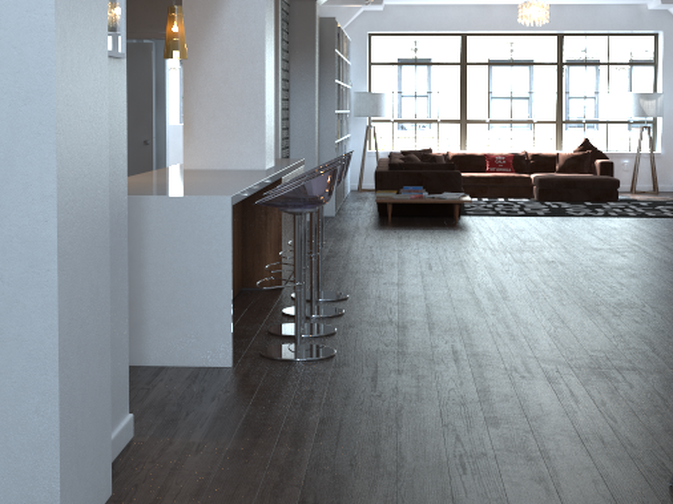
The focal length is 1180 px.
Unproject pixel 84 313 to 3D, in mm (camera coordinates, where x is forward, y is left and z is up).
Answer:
(3618, 769, -185)

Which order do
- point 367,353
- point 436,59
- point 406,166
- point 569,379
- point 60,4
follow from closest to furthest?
point 60,4 → point 569,379 → point 367,353 → point 406,166 → point 436,59

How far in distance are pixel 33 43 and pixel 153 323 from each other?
287 centimetres

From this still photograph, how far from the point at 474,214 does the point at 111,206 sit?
10518 millimetres

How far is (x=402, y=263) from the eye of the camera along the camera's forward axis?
9.94 metres

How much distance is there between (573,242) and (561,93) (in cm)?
808

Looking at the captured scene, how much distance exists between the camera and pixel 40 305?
334 centimetres

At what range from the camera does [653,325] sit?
7150 millimetres

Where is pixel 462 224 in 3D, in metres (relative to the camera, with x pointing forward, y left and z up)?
(13.42, -1.43, 0.32)

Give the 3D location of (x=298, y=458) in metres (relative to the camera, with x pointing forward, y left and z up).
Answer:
(4.43, 0.14, -0.76)

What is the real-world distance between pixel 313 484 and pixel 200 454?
22.1 inches

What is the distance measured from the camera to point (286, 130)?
515 inches

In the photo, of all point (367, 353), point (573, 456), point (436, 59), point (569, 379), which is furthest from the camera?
point (436, 59)

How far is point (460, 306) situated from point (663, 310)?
1.30 metres

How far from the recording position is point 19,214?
3309 mm

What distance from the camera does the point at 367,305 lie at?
7849 millimetres

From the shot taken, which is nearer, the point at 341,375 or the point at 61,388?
the point at 61,388

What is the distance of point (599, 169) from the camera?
56.8 feet

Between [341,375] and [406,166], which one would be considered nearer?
[341,375]

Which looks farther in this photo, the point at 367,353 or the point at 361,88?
the point at 361,88

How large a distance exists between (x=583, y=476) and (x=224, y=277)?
91.1 inches

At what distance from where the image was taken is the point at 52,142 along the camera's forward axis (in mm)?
3279

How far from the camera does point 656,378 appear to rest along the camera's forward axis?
5.74 metres
